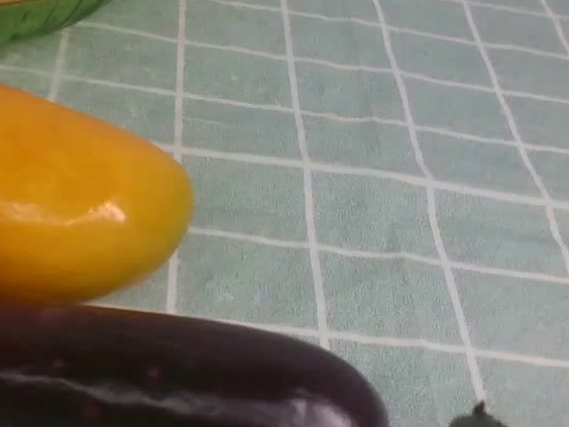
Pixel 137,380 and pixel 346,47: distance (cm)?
about 24.9 cm

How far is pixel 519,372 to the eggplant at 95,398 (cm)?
about 14.5 cm

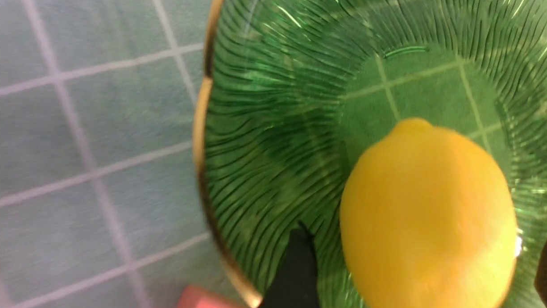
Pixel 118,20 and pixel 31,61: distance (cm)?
about 4.0 cm

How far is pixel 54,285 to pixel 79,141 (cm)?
about 6.0 cm

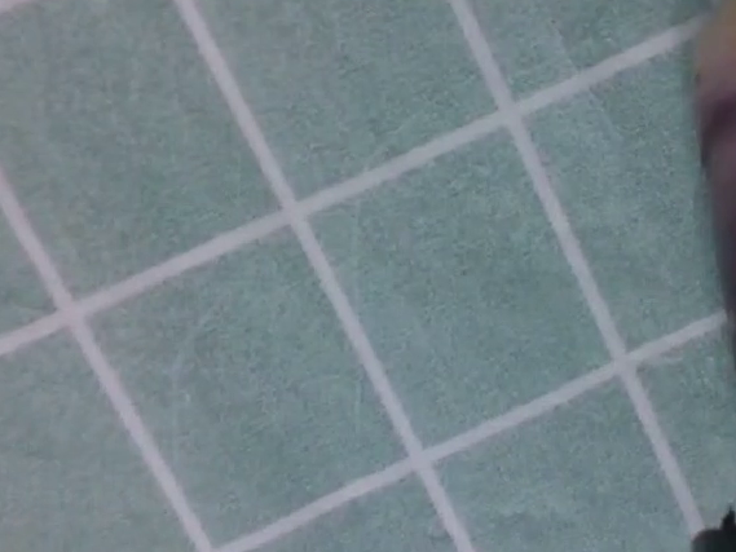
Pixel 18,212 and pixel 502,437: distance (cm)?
about 8.6 cm

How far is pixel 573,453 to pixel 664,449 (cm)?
about 1.6 cm

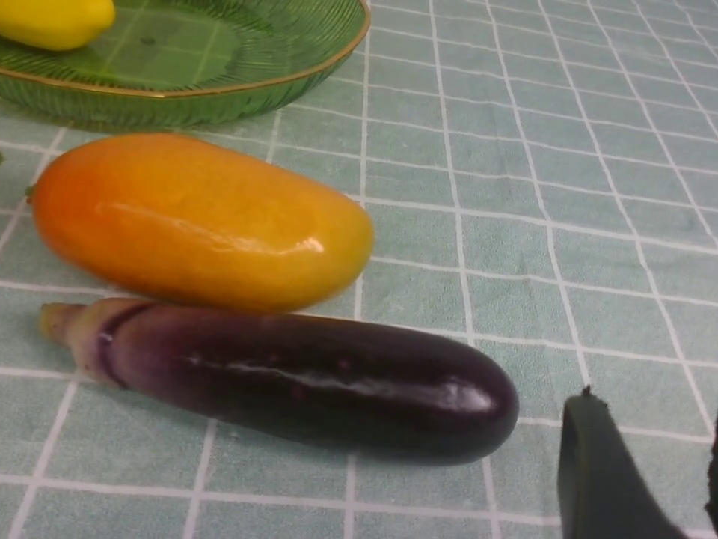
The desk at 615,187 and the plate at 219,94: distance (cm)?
about 21.7 cm

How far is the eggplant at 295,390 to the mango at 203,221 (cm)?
about 6.9 cm

